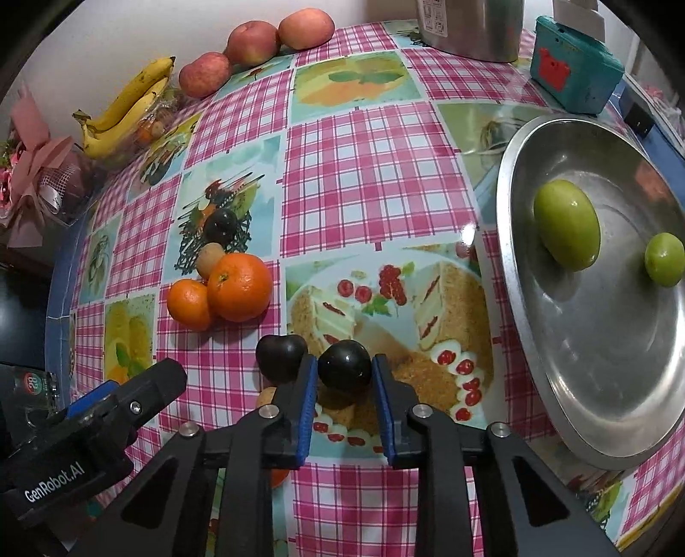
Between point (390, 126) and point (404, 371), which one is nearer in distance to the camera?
point (404, 371)

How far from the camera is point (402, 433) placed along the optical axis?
68mm

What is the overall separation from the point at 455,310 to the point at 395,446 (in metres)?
0.087

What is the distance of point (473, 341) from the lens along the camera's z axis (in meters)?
0.123

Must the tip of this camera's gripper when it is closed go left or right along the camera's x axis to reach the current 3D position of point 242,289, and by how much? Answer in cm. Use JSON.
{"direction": "left", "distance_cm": 5.3}

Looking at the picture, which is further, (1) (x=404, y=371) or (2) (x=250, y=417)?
(1) (x=404, y=371)

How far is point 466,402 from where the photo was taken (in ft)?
0.384

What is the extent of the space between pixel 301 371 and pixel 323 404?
0.044 metres

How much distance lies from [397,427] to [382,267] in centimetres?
9.3

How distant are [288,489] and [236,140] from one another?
0.932 feet

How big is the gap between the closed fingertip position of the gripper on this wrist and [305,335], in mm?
31

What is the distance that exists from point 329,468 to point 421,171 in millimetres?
189

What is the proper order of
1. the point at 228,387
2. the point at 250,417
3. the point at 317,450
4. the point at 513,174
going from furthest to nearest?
the point at 228,387 → the point at 317,450 → the point at 513,174 → the point at 250,417

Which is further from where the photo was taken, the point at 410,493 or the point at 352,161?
the point at 352,161

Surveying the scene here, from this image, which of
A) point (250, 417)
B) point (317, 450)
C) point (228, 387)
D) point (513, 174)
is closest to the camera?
point (250, 417)

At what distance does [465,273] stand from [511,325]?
0.039m

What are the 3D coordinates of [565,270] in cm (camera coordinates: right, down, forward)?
(13.4, -1.5, 11.4)

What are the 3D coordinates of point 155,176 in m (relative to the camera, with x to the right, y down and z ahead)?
(-0.224, -0.142, 0.235)

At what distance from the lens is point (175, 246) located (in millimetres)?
195

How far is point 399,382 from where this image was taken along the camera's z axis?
0.308 feet

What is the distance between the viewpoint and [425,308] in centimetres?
13.4

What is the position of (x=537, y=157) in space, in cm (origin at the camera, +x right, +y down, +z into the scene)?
(12.3, -8.6, 11.3)

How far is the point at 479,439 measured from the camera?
2.48 inches

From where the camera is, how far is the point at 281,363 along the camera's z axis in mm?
125

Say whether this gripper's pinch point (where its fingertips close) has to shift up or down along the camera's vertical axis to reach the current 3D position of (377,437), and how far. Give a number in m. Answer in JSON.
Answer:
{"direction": "down", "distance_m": 0.039}

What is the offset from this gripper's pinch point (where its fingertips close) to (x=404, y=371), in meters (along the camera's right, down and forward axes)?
(0.031, 0.003, 0.000)

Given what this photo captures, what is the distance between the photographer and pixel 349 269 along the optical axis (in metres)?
0.149
